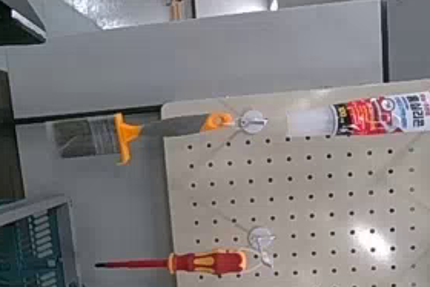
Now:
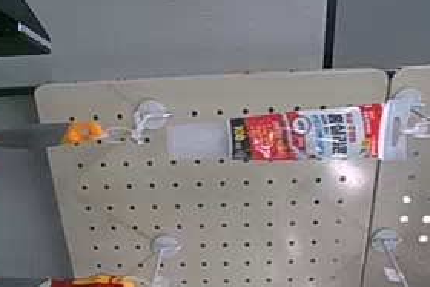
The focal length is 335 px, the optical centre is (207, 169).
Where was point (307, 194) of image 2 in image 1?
[382, 184]
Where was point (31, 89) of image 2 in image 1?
[158, 107]
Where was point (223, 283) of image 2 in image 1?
[311, 273]
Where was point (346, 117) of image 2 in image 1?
[420, 97]
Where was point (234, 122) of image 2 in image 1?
[335, 105]
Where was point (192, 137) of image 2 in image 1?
[304, 118]
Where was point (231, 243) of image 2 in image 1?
[318, 233]
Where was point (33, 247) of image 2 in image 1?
[135, 250]
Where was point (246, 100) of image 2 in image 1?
hidden
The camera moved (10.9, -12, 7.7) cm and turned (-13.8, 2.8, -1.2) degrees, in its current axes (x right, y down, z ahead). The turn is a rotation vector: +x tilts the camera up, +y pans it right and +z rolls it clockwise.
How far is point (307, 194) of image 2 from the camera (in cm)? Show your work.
Same point in image 1: (382, 184)
Lens distortion: small
With the camera's turn undone = (382, 184) rotated by (13.8, -2.8, 1.2) degrees = (365, 107)
Disparity in y = 107 - 194 = -87 px
Pixels from centre = 107 - 169 = -62 px
Depth = (focal length * move down - pixels from centre * move ahead) / disparity = (335 * (-12) - (-62) * 7.7) / (-87) = (-4020 - (-477.4)) / (-87) = -3542.6 / (-87) = 40.7 cm
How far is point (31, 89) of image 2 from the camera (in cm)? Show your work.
Same point in image 1: (158, 107)
Lens distortion: small
With the camera's turn undone = (158, 107) rotated by (13.8, -2.8, 1.2) degrees = (139, 16)
Disparity in x = 139 - 31 = 108 px
Pixels from centre = 139 - 207 = -68 px
Depth = (focal length * move right - pixels from centre * move ahead) / disparity = (335 * 10.9 - (-68) * 7.7) / 108 = (3651.5 - (-523.6)) / 108 = 4175.1 / 108 = 38.7 cm
